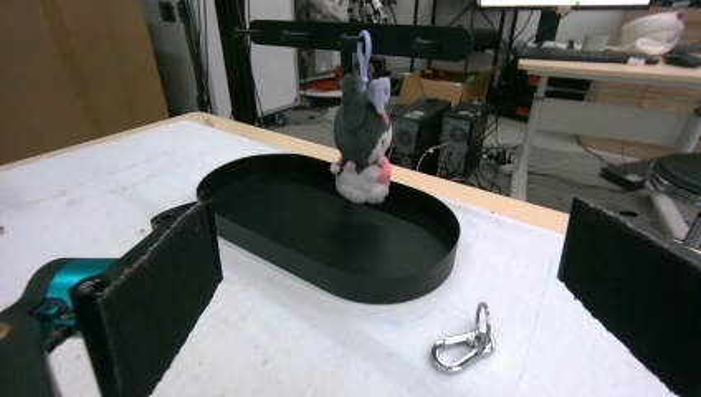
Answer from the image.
In the actual world, the black bar at (397, 37) is how far from pixel (392, 47)?
about 9mm

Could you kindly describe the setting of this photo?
It appears to be a cluttered workshop or lab, with a white-covered table in front and a desk, computer equipment and cables behind.

Camera-to-black bar at (397, 37) range?
about 297mm

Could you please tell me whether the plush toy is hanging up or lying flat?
The plush toy is hanging upright by a loop from a black rack.

How much distance separates the camera from pixel (493, 96)?
about 2940mm

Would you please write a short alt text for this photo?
A small plush toy hangs from a black rack with an oval tray at its base, with a silver carabiner clip nearby on a white tabletop.

For this image, determine the depth of pixel (513, 121).
about 2955mm

